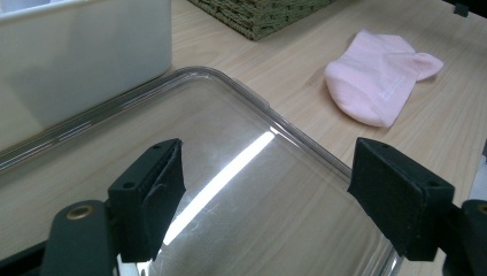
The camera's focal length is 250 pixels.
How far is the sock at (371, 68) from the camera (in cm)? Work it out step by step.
Physical size ~ 8.6 cm
Edge pixels: (348, 48), (407, 99)
Size in pixels = sqrt((407 - 348)**2 + (99 - 48)**2) = 78 px
Depth = focal length * physical size / size in pixels = 250 * 8.6 / 78 = 27.6 cm
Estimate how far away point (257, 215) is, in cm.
15.1
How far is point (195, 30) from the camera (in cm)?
26.3
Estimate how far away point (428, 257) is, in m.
0.070
